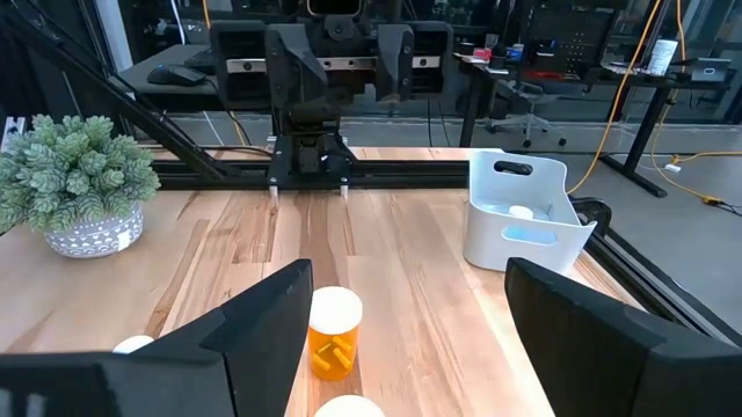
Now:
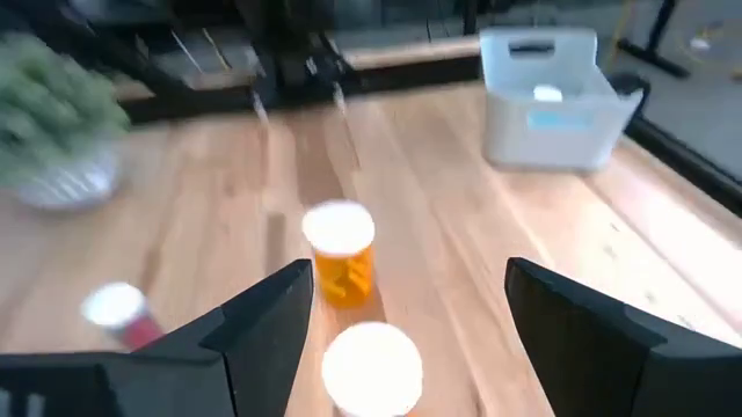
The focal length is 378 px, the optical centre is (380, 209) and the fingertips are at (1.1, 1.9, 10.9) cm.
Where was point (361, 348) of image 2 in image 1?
[341, 414]
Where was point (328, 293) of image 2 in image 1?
[314, 364]
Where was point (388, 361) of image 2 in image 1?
out of view
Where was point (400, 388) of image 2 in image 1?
out of view
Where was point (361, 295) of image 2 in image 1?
[343, 371]
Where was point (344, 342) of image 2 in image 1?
[326, 412]
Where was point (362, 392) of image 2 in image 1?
out of view
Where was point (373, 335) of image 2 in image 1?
[352, 407]
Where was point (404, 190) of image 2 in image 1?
[390, 277]
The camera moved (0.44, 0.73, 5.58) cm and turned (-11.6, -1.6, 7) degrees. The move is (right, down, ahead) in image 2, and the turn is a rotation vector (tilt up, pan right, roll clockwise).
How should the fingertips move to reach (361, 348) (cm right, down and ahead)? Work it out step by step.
Match in image 1: (341, 414)
Lens distortion: small, but the point shifts too little to triangulate reliably
Estimated depth ≈ 18.0 cm
Right of the camera = (x − centre x) × depth ÷ focal length = (361 − 380) × 18.0 ÷ 378 = -0.9 cm
Down from the camera = (y − centre y) × depth ÷ focal length = (348 − 209) × 18.0 ÷ 378 = 6.6 cm
From the fingertips = (right, down, depth) − fingertips = (-0.9, 6.6, 18.0) − (1.1, 1.9, 10.9) = (-2.0, 4.7, 7.1) cm
Is that point where the fingertips would close? no
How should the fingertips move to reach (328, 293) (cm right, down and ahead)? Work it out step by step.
Match in image 1: (314, 364)
Lens distortion: small
With the camera's turn undone = (314, 364) rotated by (11.6, 1.6, -7) degrees = (342, 286)
Parallax in x = 342 − 328 = 14 px
Pixels from centre = 342 − 380 = -38 px
Depth = (focal length × move right − pixels from centre × move ahead) ÷ parallax = (378 × 0.44 − (-38) × 5.58) ÷ 14 = (166.32 − (-212.04)) ÷ 14 = 378.36 ÷ 14 = 27.0 cm
Right of the camera = (x − centre x) × depth ÷ focal length = (328 − 380) × 27.0 ÷ 378 = -3.7 cm
Down from the camera = (y − centre y) × depth ÷ focal length = (293 − 209) × 27.0 ÷ 378 = 6.0 cm
From the fingertips = (right, down, depth) − fingertips = (-3.7, 6.0, 27.0) − (1.1, 1.9, 10.9) = (-4.8, 4.1, 16.1) cm
Is that point where the fingertips would close? no
